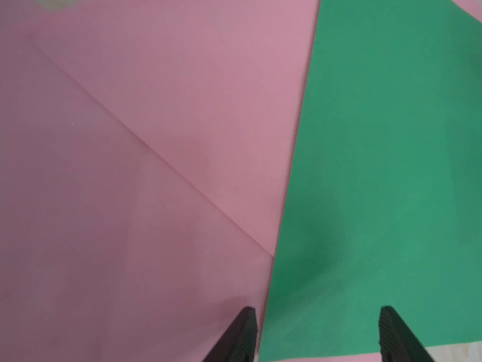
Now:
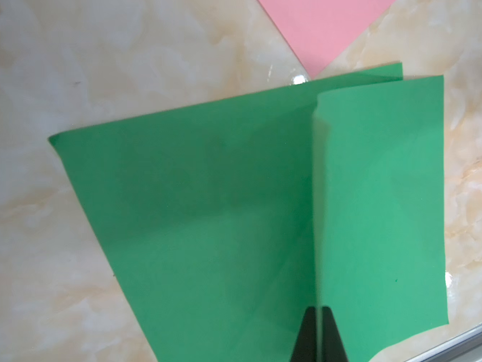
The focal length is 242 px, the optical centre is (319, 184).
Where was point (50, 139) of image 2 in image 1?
out of view
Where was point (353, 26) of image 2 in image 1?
out of view
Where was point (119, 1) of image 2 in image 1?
out of view
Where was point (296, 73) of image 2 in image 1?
out of view
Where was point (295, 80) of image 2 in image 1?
out of view
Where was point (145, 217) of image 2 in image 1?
out of view
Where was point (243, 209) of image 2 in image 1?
out of view
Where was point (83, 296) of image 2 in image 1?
out of view
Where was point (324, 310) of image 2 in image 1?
on the gripper
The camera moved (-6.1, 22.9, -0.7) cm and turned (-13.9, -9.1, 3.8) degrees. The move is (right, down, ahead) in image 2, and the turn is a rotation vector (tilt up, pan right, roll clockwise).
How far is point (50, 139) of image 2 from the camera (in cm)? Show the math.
In image 1: out of view, so can't triangulate
Estimated depth ≈ 11.3 cm
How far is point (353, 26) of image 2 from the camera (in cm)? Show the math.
In image 1: out of view, so can't triangulate
Estimated depth ≈ 14.0 cm
